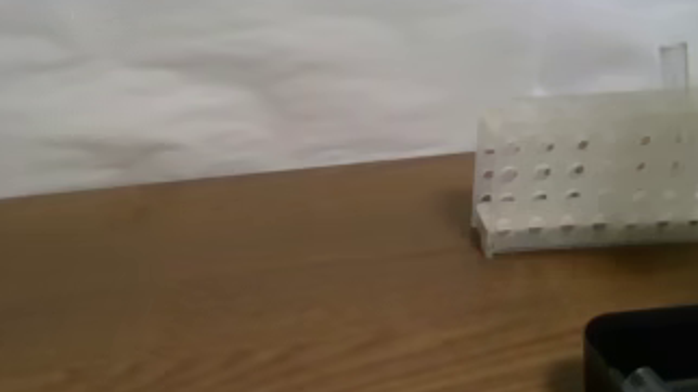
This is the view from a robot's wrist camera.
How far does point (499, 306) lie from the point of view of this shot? 44 centimetres
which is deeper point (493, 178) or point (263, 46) Point (263, 46)
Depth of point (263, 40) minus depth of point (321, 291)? 13 centimetres
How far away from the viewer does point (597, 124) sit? 47 centimetres
